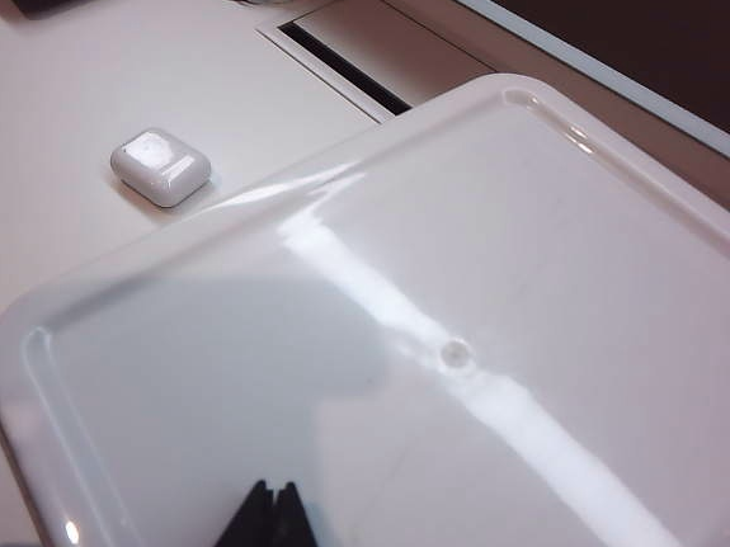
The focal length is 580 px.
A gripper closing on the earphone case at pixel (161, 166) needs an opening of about 2 inches.
